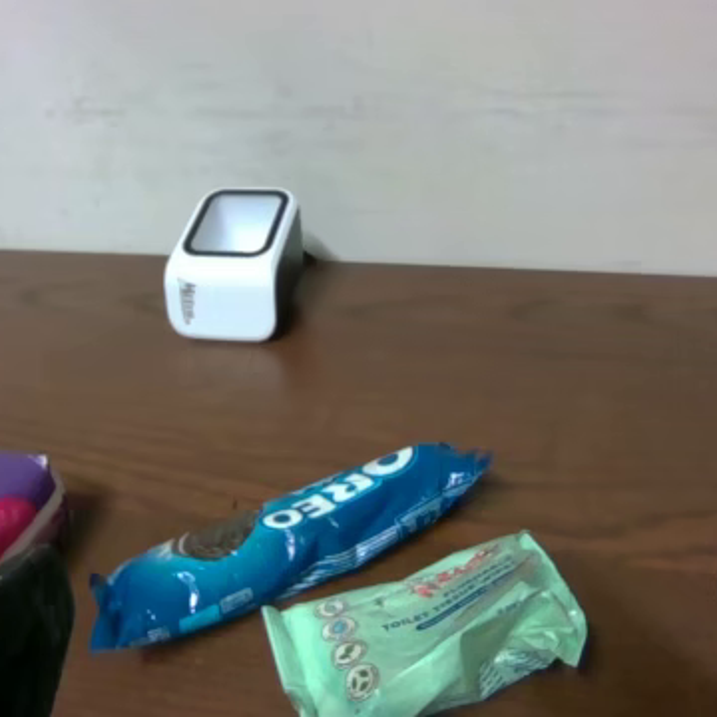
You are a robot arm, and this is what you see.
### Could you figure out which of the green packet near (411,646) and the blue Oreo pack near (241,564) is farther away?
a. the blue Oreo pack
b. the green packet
a. the blue Oreo pack

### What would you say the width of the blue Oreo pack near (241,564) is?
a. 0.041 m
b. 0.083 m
a. 0.041 m

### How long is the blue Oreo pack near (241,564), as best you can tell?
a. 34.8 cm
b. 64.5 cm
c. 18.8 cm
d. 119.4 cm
c. 18.8 cm

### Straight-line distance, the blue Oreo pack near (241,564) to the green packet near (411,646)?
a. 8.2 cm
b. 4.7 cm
a. 8.2 cm

